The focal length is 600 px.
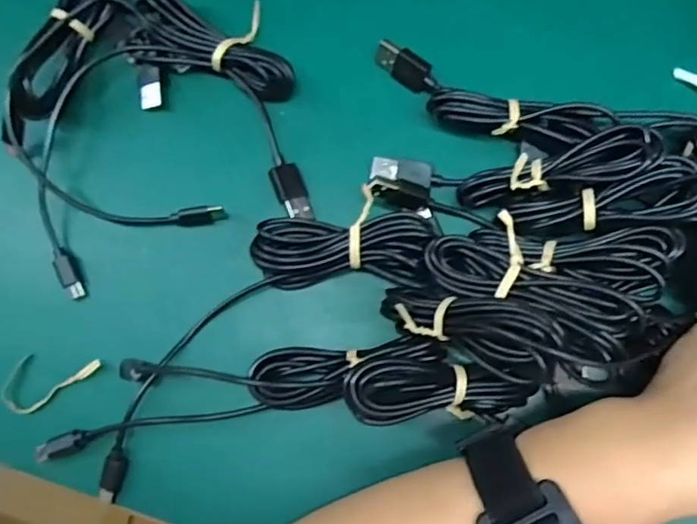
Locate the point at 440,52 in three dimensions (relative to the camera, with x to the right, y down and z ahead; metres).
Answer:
(0.051, -0.115, 0.332)

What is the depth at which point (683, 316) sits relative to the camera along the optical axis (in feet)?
0.910

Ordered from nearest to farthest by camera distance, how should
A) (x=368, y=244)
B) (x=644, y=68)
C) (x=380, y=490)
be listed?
(x=380, y=490) → (x=368, y=244) → (x=644, y=68)

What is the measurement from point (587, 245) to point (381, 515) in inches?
5.81

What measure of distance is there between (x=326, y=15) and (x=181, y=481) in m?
0.257

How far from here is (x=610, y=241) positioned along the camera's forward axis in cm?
26.2

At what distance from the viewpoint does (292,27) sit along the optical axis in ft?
1.080

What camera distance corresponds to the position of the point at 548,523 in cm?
20.9

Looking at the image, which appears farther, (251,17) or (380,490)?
(251,17)

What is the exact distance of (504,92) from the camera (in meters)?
0.334

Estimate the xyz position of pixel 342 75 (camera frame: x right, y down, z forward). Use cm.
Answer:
(-0.3, -10.1, 32.7)

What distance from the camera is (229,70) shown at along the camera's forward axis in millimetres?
314

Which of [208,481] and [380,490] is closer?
[380,490]

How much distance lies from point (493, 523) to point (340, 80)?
0.231m

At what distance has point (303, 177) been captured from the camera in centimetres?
31.4

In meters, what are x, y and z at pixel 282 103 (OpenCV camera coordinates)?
(-0.034, -0.083, 0.317)

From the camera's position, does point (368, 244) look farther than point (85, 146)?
No

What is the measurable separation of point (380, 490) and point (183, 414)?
0.112 m

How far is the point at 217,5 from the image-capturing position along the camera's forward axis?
1.062 ft

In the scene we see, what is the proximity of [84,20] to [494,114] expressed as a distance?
0.718ft

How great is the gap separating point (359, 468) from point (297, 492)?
0.111 feet

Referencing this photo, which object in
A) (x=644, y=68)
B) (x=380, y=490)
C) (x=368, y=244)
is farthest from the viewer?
(x=644, y=68)

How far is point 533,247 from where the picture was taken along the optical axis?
0.896 feet
